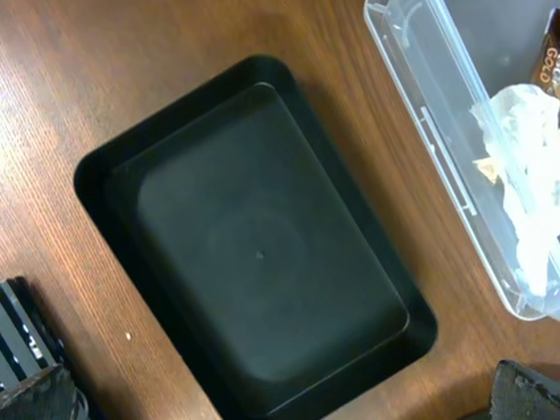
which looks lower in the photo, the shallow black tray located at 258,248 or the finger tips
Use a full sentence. The finger tips are lower in the photo.
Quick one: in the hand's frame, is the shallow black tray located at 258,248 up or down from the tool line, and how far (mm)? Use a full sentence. The gripper's vertical error to the shallow black tray located at 258,248, expressed in its own frame, is 100 millimetres down.
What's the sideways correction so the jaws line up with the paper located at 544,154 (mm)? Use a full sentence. The TCP must translate sideways to align with the paper located at 544,154, by 201 millimetres to the right.
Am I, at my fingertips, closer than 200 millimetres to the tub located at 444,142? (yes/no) no
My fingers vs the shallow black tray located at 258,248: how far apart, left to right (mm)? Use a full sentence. The side offset from the fingertips to the shallow black tray located at 258,248 works out to 25 millimetres to the left.
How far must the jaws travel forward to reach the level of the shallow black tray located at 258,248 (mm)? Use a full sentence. In the gripper's forward direction, the gap from the tips to the shallow black tray located at 258,248 measures 256 millimetres.
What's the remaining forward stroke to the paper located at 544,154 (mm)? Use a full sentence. In the pointing direction, the distance still to close between the jaws and the paper located at 544,154 is 258 millimetres.
